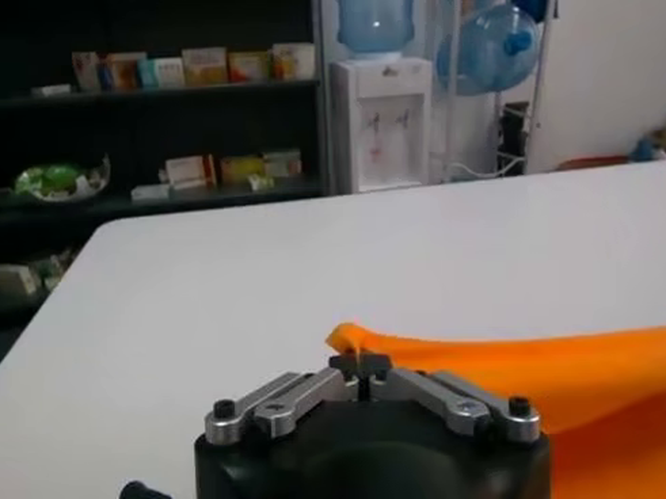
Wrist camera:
How far off is point x=560, y=98 from whoever took this picture, in m? -> 2.03 m.
What is the depth value of point x=609, y=134, in m? -> 2.16 m.
Range to point x=609, y=72, in m? -> 2.02 m.
What's the spatial distance between point x=269, y=159 and point x=609, y=134, in m? -> 1.67 m.
What's the camera's distance to point x=269, y=159, in m? -> 1.78 m.
Point x=585, y=402 — depth, in m? -> 0.26 m.
Which is nearer in depth, point x=73, y=414 or point x=388, y=248? -> Point x=73, y=414.
